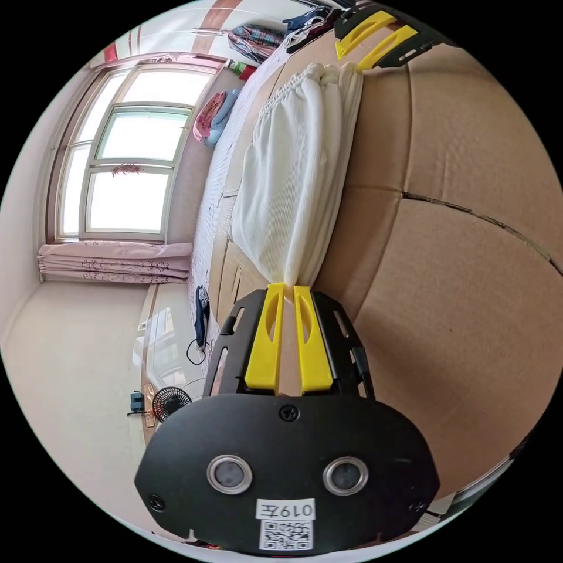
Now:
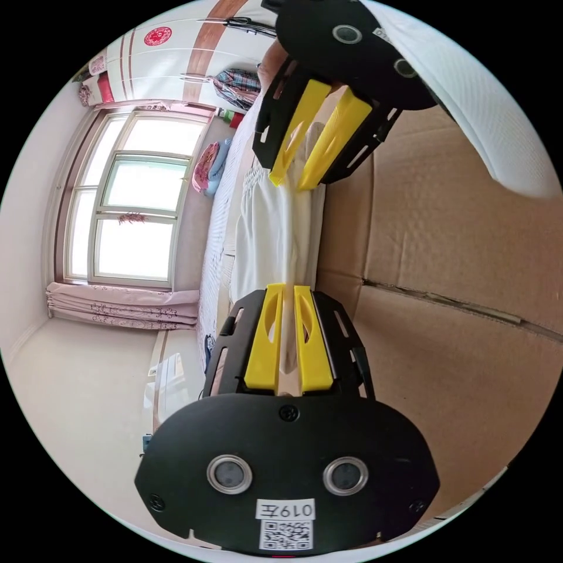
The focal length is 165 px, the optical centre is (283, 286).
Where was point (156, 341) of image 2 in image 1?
[146, 295]
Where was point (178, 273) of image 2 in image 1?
[171, 225]
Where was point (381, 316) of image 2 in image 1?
[425, 230]
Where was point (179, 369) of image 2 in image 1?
[169, 324]
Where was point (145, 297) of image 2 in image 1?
[136, 250]
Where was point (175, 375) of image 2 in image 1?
[165, 331]
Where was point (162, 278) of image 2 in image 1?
[155, 230]
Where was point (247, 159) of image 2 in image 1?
[259, 103]
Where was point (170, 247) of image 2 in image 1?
[165, 198]
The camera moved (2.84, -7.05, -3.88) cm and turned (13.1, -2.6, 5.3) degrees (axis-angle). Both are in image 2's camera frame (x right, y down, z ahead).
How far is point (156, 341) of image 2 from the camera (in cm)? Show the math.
In image 1: (146, 295)
Lens distortion: too large to triangulate
Depth by eye ≈ 214.2 cm
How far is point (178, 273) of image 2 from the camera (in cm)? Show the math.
In image 1: (171, 225)
Lens distortion: too large to triangulate
Depth by eye ≈ 274.2 cm
